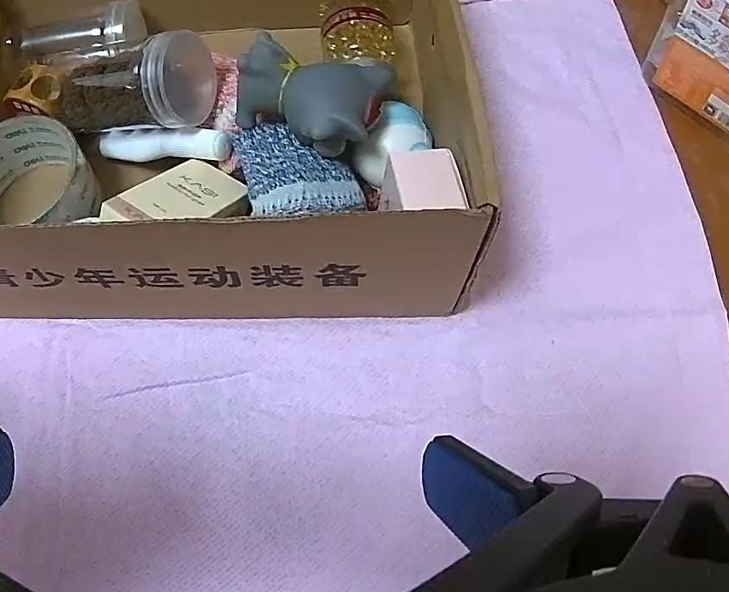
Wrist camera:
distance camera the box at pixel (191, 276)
roughly 27.5 centimetres
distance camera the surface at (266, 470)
roughly 29.9 centimetres
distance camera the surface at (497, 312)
roughly 33.4 centimetres
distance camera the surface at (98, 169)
roughly 36.2 centimetres
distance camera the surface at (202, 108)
roughly 31.6 centimetres
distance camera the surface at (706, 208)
roughly 36.8 centimetres
